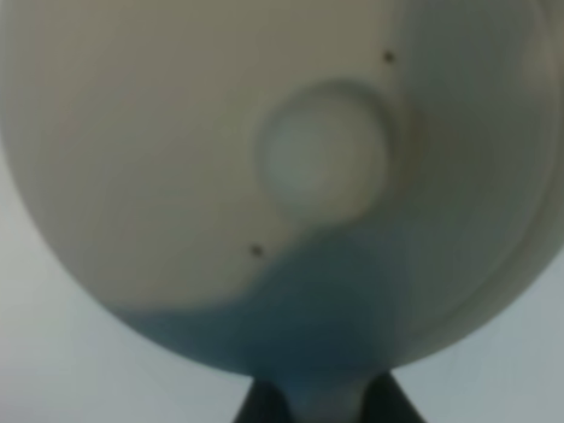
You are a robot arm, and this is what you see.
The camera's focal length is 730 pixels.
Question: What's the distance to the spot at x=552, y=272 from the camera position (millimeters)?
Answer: Around 207 mm

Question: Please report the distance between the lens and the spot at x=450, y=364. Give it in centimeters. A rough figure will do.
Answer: Around 21 cm

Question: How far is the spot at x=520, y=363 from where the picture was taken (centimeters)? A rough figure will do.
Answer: Around 21 cm

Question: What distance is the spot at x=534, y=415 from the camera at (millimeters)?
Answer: Around 217 mm

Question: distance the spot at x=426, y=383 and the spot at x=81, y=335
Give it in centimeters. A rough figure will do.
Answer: Around 10 cm

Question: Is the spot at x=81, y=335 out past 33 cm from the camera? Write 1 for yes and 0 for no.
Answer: 0

